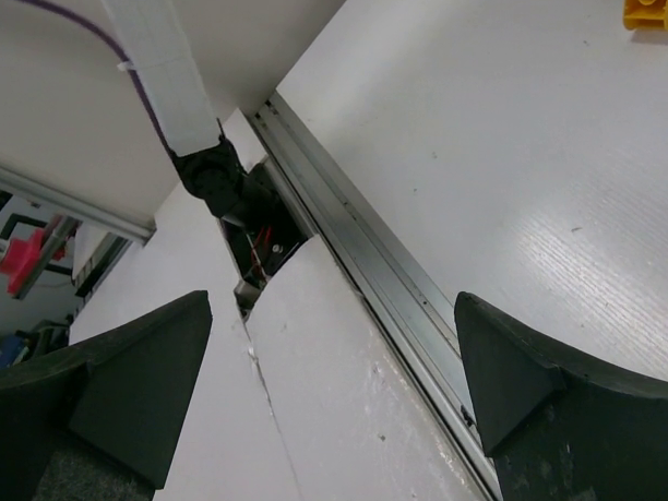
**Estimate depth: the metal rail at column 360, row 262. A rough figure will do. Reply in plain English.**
45cm, roughly.

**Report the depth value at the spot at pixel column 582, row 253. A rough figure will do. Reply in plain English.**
30cm or so.

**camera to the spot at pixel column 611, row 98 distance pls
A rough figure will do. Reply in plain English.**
I'd say 33cm.

